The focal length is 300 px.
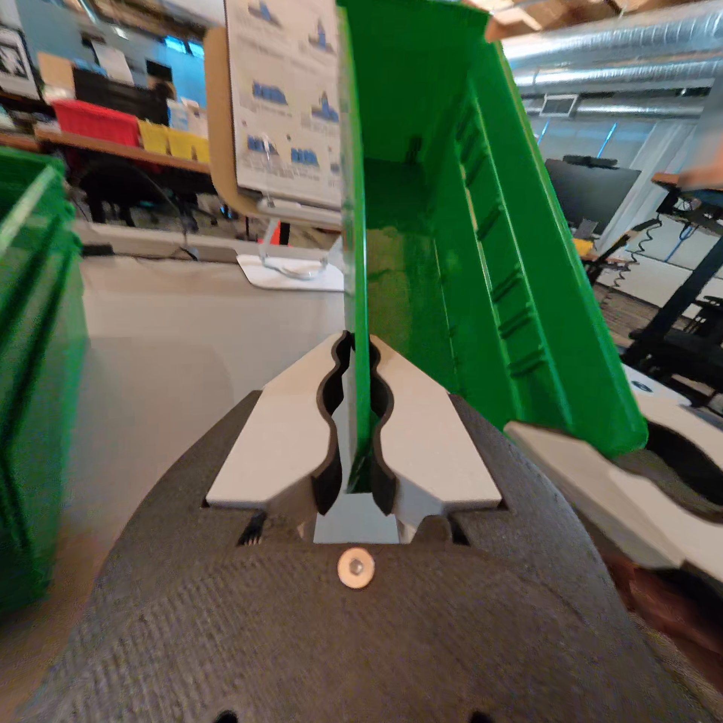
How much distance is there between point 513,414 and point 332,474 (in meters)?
0.130

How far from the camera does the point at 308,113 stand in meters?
0.473

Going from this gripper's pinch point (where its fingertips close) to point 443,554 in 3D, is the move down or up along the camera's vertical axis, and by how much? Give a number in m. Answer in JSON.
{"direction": "down", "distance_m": 0.048}

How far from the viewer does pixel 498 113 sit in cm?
20.3

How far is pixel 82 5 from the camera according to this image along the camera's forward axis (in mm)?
4496

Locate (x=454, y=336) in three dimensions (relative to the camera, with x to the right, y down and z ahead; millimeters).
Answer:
(69, -18, 224)

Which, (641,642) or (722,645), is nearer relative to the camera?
(641,642)

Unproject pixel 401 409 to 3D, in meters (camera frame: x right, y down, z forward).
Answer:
(0.012, 0.014, 0.088)

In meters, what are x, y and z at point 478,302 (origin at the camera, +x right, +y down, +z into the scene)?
(0.079, -0.040, 0.204)

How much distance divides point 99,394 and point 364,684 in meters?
0.328

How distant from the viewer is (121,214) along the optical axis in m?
2.048

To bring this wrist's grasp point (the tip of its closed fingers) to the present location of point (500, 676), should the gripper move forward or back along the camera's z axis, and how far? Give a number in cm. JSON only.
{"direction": "back", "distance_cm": 11.3}

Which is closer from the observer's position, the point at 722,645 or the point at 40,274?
the point at 722,645

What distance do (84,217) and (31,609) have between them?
286.0 centimetres

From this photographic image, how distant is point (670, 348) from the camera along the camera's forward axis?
1.628m

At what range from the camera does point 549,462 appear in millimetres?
122

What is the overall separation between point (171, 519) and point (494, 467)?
7.1 centimetres

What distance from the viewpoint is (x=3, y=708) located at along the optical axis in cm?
12.6

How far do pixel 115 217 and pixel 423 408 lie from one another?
3200mm

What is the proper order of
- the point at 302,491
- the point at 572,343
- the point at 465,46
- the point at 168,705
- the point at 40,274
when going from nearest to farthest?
the point at 168,705, the point at 302,491, the point at 572,343, the point at 40,274, the point at 465,46

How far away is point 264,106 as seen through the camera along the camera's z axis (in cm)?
44.2

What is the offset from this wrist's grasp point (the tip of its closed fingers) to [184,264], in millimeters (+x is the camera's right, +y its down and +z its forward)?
(-321, -162, 398)

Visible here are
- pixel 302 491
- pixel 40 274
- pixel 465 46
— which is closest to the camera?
pixel 302 491

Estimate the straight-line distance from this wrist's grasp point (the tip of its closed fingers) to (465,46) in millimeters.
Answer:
238

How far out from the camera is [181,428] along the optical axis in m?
0.259

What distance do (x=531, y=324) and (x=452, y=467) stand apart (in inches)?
4.92

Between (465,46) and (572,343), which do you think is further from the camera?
(465,46)
